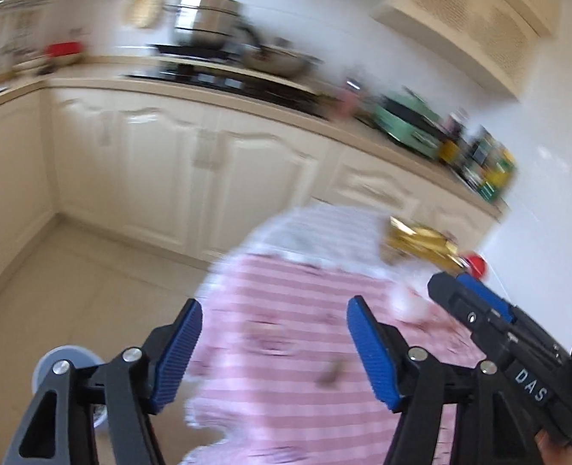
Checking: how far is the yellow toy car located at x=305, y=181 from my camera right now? Can't see any yellow toy car
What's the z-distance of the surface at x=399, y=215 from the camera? 92.4 cm
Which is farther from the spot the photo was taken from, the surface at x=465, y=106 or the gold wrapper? The surface at x=465, y=106
